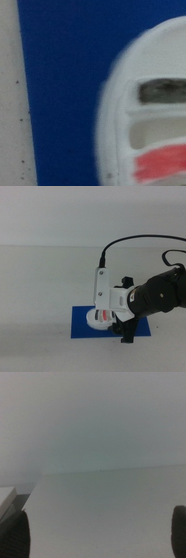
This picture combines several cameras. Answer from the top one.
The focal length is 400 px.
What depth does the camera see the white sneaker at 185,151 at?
9.2 cm
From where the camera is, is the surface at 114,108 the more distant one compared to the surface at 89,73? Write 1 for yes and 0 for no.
0
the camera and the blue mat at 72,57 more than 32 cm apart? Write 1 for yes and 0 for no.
0
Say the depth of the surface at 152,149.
9.5 cm
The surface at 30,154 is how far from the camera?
14.5 cm
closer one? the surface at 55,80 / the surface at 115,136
The surface at 115,136
